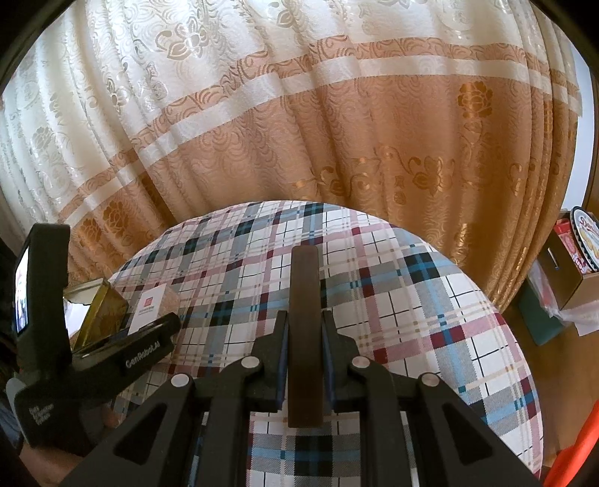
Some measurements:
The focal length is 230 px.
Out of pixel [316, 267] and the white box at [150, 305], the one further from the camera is the white box at [150, 305].
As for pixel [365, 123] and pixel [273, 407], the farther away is pixel [365, 123].
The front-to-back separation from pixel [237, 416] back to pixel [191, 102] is 187 mm.
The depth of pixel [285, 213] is 252 mm.
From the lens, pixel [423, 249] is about 156 mm away.
